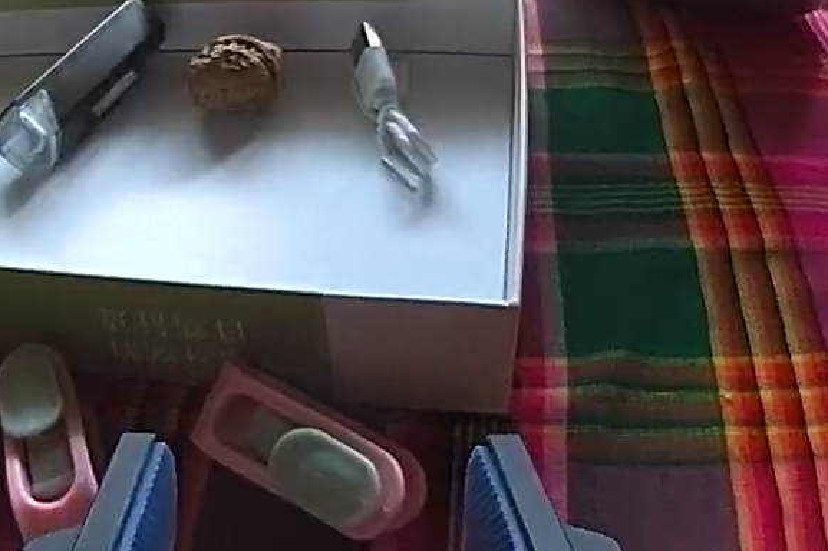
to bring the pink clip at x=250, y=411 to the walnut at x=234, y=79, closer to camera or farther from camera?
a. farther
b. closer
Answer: a
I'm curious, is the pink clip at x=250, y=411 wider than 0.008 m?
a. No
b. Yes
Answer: b
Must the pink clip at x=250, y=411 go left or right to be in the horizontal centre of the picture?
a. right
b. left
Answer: a
